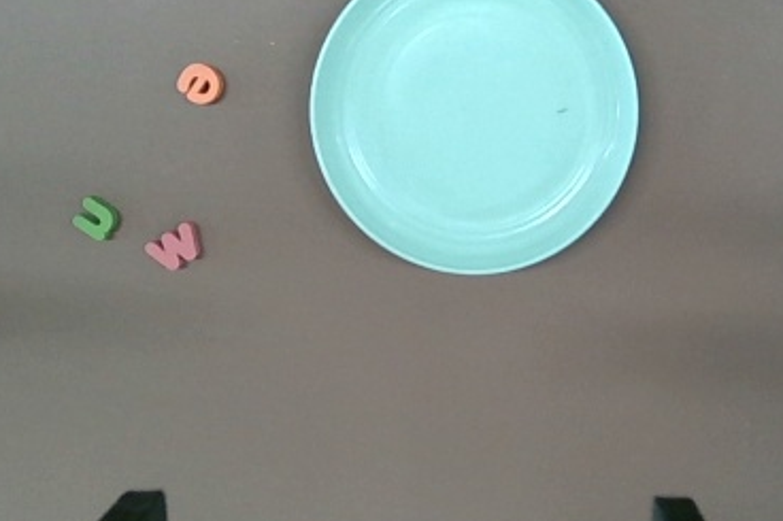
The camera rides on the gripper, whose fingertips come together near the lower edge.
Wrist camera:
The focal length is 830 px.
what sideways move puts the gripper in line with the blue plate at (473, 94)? 0.016 m to the right
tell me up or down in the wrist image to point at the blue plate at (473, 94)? Up
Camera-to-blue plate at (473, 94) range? About 0.515 m
